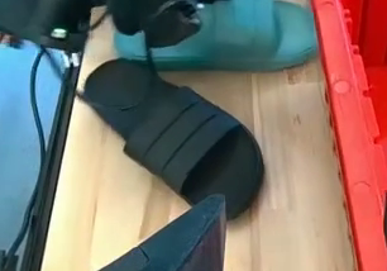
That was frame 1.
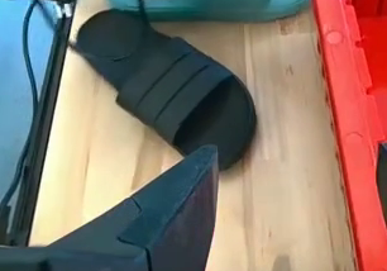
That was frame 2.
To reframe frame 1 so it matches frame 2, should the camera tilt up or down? Down
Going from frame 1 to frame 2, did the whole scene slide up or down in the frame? Up
